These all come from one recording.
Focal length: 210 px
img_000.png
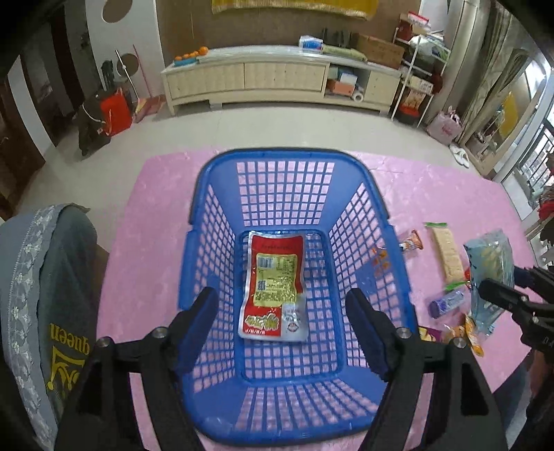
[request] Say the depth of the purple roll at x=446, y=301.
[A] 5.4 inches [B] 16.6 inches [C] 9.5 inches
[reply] C
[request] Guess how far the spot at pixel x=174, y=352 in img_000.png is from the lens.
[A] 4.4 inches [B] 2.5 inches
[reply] B
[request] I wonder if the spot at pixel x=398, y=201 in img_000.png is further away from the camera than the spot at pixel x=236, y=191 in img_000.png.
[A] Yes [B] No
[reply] A
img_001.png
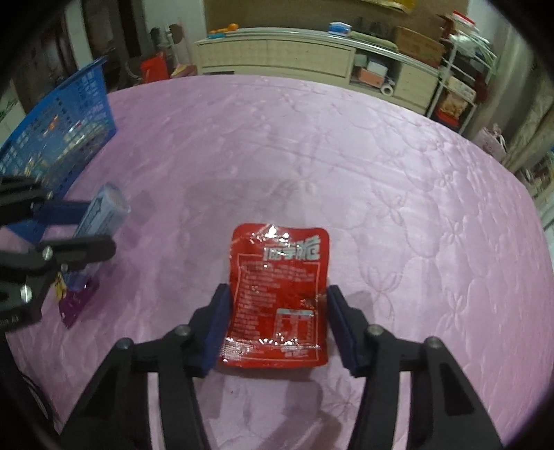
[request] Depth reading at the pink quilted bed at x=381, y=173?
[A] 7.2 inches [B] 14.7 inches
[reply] A
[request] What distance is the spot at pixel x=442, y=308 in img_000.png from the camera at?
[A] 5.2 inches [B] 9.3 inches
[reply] B
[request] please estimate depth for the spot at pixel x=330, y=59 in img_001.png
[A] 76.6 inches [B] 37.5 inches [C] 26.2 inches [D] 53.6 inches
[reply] B
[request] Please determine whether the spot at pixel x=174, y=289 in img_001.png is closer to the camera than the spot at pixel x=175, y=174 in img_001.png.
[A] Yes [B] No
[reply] A
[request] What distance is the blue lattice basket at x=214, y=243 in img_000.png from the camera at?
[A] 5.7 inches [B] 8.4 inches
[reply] B
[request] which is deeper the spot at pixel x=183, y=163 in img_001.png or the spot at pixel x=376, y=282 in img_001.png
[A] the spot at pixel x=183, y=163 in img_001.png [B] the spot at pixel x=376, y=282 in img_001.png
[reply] A
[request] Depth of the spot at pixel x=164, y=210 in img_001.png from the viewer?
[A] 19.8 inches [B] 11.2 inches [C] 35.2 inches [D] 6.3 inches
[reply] D
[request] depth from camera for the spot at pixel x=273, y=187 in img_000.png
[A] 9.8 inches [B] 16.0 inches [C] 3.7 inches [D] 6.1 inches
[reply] A
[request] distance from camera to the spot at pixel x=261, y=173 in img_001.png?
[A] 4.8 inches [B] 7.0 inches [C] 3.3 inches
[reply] B
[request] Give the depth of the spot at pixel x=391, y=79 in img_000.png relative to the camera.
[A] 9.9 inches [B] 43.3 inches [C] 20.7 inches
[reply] B
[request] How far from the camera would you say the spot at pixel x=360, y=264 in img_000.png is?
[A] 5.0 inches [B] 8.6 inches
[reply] B
